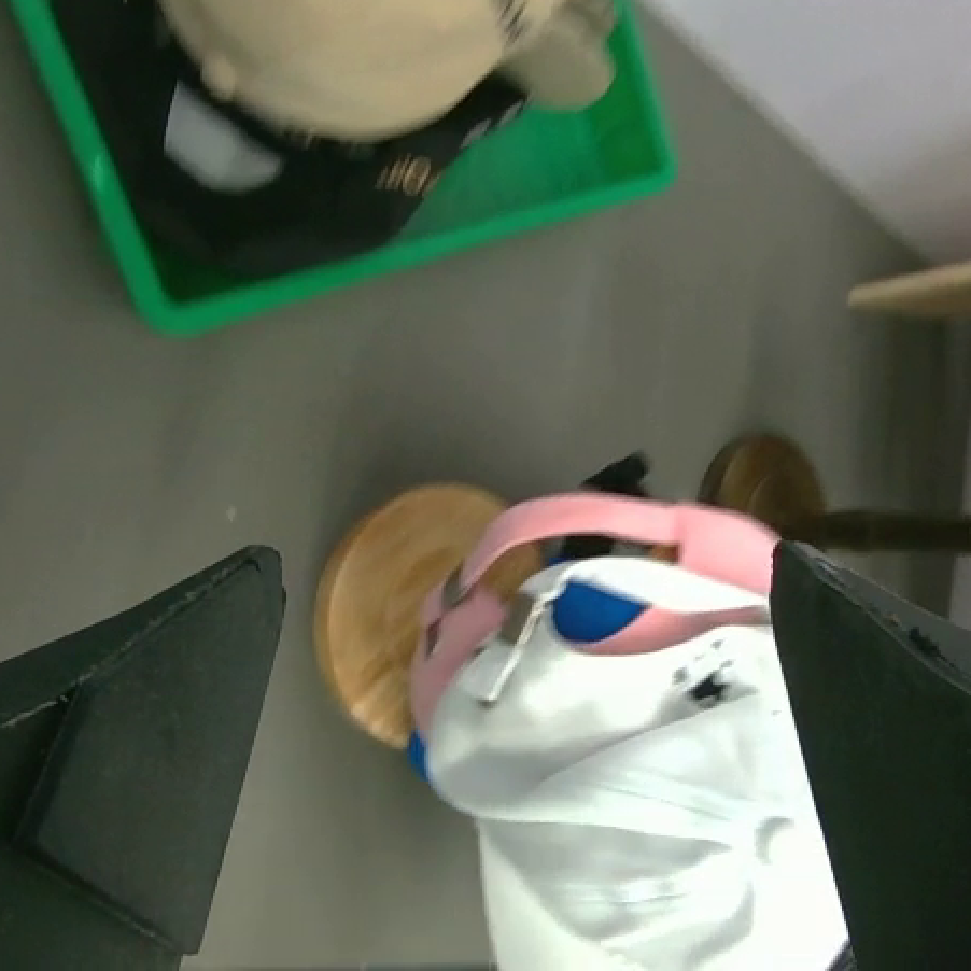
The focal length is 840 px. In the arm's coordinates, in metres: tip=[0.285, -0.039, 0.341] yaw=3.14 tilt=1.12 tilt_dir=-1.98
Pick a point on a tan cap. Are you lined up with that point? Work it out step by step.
Tan cap: pixel (336, 35)
Going straight down, the gripper lands at: (106, 554)
Offset right in the image ≈ 0.042 m
Offset up in the image ≈ 0.203 m
Image right, in the arm's axes = (cos(yaw), sin(yaw)) = (cos(3.14), sin(3.14)) = (-1.000, 0.002)
Image up, in the arm's axes = (-sin(yaw), cos(yaw)) = (-0.002, -1.000)
Move = offset right × image right + offset up × image up = 0.042 × (-1.000, 0.002) + 0.203 × (-0.002, -1.000) = (-0.042, -0.203) m
New position = tip + move = (0.285, -0.039) + (-0.042, -0.203) = (0.243, -0.242) m
Length of the move = √((-0.042)² + (-0.203)²) = 0.207 m
Lined up (within 0.02 m)? 0.207 ≥ 0.02, so no
